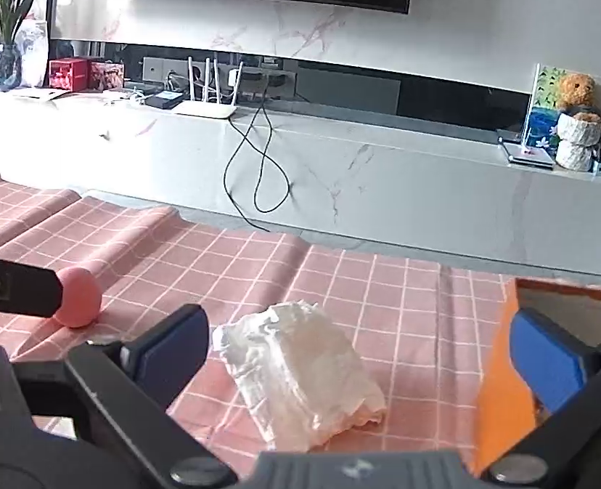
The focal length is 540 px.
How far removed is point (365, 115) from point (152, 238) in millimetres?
1290

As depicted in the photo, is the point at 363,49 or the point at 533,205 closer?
the point at 533,205

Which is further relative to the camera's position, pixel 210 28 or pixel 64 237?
pixel 210 28

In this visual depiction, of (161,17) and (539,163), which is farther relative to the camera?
(161,17)

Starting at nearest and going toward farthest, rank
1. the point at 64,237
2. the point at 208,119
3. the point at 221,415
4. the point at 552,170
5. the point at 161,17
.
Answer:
1. the point at 221,415
2. the point at 64,237
3. the point at 552,170
4. the point at 208,119
5. the point at 161,17

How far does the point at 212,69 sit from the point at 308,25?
365 millimetres

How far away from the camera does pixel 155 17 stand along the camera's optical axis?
181.7cm

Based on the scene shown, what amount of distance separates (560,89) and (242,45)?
107.0 centimetres

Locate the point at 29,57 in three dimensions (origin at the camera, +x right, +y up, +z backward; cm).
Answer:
(-113.2, 72.1, -194.1)

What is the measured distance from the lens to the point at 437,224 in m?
1.590

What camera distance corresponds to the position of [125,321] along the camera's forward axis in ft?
1.546

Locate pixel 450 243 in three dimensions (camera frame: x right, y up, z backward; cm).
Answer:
(45.0, -0.2, -160.3)

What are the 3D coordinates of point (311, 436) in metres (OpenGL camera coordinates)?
(0.005, -0.129, -0.351)

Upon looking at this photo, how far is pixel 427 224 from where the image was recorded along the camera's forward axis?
1.594 meters

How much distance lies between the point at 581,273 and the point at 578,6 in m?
0.859

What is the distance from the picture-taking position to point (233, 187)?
1.696 meters

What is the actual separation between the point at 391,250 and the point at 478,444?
1.283 metres

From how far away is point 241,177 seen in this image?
1.678 metres

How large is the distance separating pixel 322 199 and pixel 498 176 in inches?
20.79

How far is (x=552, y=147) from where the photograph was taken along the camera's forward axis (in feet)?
5.303

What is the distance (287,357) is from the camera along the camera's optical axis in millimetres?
369

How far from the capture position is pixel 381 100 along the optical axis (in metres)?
1.749

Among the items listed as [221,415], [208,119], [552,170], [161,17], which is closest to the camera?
[221,415]
